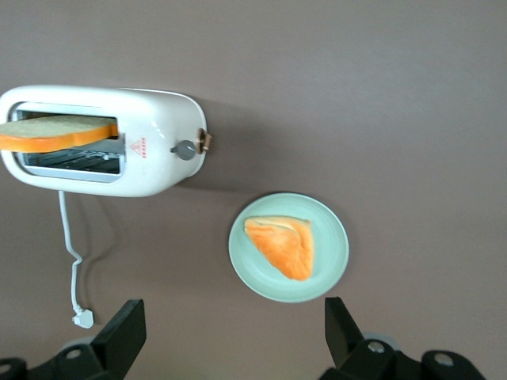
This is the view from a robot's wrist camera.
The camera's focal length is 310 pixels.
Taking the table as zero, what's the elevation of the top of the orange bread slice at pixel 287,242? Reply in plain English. It reaches 4.6 cm.
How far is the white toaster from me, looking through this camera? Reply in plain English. It's 35.0 cm away.
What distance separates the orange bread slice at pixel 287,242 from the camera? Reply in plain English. It's roughly 48.1 cm from the lens.
